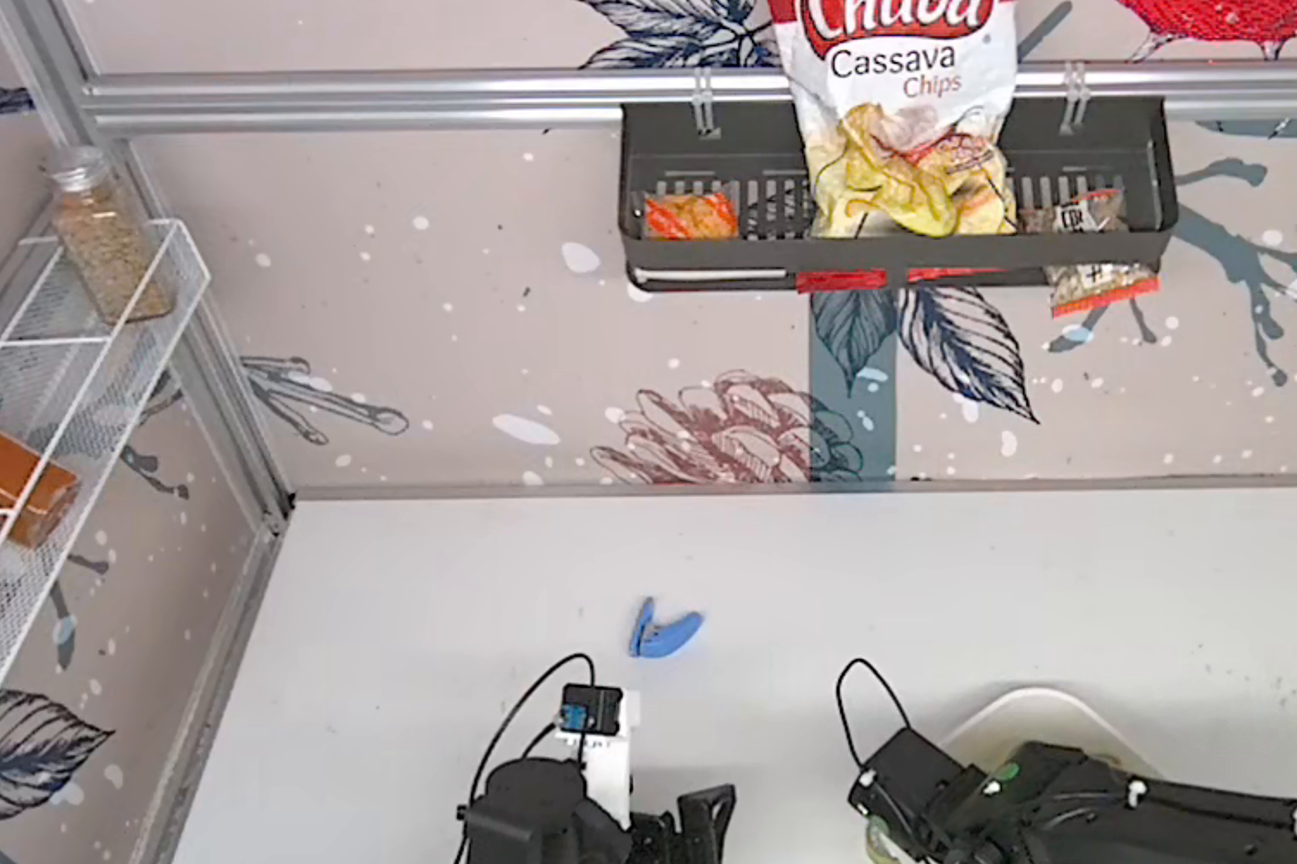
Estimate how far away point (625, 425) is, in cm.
122.6
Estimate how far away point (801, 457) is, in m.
1.25
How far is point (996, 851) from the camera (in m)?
0.68
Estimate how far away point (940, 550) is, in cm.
118.0
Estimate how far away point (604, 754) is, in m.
0.80
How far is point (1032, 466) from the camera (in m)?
1.25
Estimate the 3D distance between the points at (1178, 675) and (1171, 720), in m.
0.05
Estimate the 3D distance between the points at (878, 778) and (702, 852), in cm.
12.9
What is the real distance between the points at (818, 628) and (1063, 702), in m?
0.24
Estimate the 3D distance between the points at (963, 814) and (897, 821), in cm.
7.8
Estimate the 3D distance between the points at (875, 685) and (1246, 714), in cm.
39.7
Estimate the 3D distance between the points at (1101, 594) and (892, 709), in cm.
37.9
